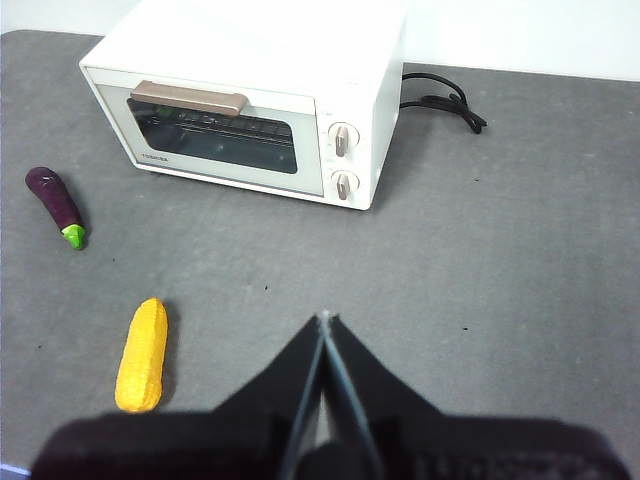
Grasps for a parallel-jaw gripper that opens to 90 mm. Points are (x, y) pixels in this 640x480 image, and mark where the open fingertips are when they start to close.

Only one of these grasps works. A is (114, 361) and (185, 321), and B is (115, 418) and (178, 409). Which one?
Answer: A

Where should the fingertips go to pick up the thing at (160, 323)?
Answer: [[118, 357], [180, 357]]

